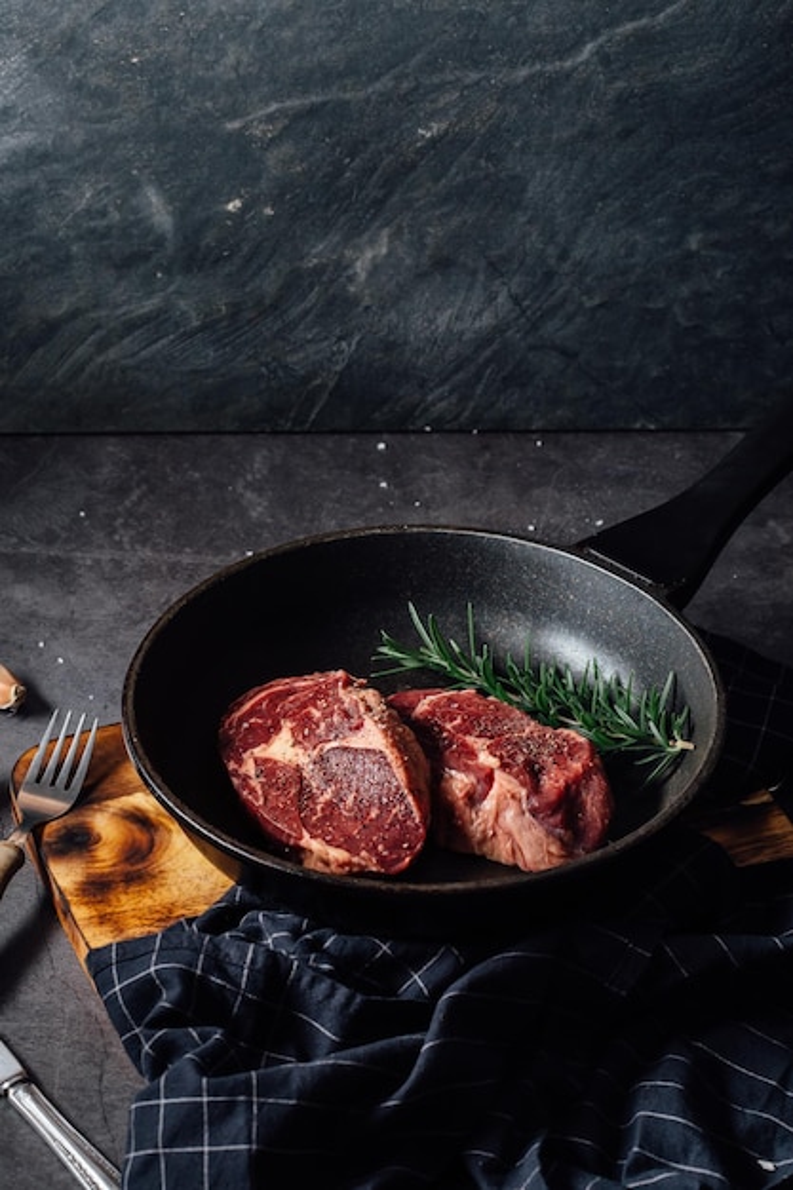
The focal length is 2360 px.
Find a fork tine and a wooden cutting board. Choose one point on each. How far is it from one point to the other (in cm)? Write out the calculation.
Fork tine: pixel (84, 753), depth ≈ 109.6 cm
Wooden cutting board: pixel (120, 856), depth ≈ 105.5 cm
Difference across the image ≈ 4.8 cm
Depth difference = 109.6 - 105.5 = 4.1 cm
Total distance = √(difference across the image² + depth difference²) = √(4.8² + 4.1²) = 6.3 cm
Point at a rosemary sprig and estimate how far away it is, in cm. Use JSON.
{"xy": [554, 694], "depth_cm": 111.4}
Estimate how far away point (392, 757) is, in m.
1.009
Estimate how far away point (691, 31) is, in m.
1.289
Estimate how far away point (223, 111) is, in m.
1.308
